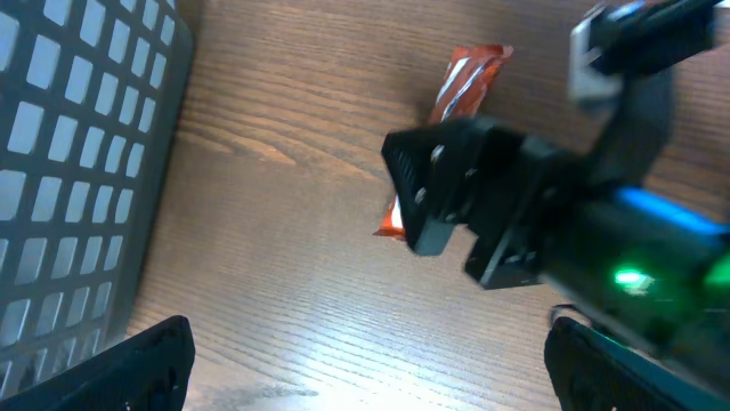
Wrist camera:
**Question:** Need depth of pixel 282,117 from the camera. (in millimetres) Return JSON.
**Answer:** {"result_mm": 334}

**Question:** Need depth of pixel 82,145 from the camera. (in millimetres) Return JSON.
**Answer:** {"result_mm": 234}

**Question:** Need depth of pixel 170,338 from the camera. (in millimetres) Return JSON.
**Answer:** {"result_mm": 88}

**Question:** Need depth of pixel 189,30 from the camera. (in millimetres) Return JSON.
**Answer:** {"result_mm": 336}

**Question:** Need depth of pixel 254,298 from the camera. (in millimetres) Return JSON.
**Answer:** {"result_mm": 323}

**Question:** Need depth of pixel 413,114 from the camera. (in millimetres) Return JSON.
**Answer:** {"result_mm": 320}

